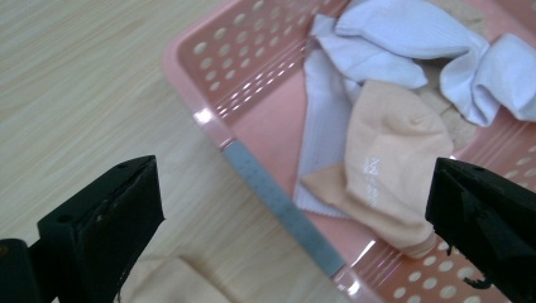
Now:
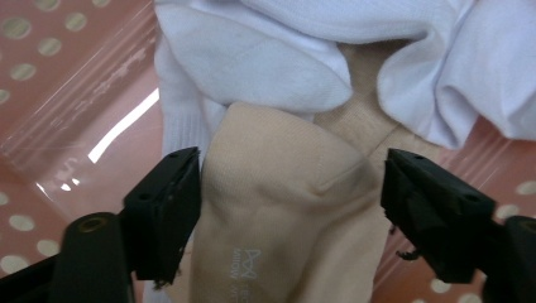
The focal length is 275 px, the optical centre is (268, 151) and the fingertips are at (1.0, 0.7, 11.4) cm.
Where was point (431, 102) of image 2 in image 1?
[469, 96]
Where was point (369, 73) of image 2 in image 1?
[432, 77]
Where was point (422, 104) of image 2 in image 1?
[465, 95]
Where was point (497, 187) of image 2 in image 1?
[517, 152]
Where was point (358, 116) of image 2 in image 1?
[428, 98]
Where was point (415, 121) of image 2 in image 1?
[461, 104]
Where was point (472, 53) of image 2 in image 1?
[492, 70]
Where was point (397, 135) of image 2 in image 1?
[450, 112]
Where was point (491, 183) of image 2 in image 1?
[513, 150]
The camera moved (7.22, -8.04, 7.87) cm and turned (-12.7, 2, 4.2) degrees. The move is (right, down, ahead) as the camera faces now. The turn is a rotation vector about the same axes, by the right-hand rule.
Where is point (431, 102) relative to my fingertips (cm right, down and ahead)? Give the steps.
In image 1: (469, 96)
Lens distortion: small
With the camera's turn undone = (469, 96) rotated by (12.7, -2, -4.2) degrees = (463, 15)
Shift in y = 15 - 102 = -87 px
Pixels from centre = 15 - 151 = -136 px
Depth = (focal length * move down - pixels from centre * move ahead) / shift = (275 * (-8.04) - (-136) * 7.87) / (-87) = (-2211 - (-1070.32)) / (-87) = -1140.68 / (-87) = 13.1 cm
Right of the camera ~ 7.9 cm
Down from the camera ~ -2.4 cm
Offset = (right, down, depth) - fingertips = (7.9, -2.4, 13.1) - (1.0, 0.7, 11.4) = (6.9, -3.1, 1.7) cm
Is that point where the fingertips would close? no
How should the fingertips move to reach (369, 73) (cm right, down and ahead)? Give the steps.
In image 1: (432, 77)
Lens distortion: small
With the camera's turn undone = (432, 77) rotated by (12.7, -2, -4.2) degrees = (425, -4)
Shift in y = -4 - 73 = -77 px
Pixels from centre = -4 - 151 = -155 px
Depth = (focal length * move down - pixels from centre * move ahead) / shift = (275 * (-8.04) - (-155) * 7.87) / (-77) = (-2211 - (-1219.85)) / (-77) = -991.15 / (-77) = 12.9 cm
Right of the camera = (x - centre x) * depth / focal length = (369 - 268) * 12.9 / 275 = 4.7 cm
Down from the camera = (y - centre y) * depth / focal length = (73 - 151) * 12.9 / 275 = -3.7 cm
Offset = (right, down, depth) - fingertips = (4.7, -3.7, 12.9) - (1.0, 0.7, 11.4) = (3.7, -4.4, 1.5) cm
Is that point where the fingertips would close? no
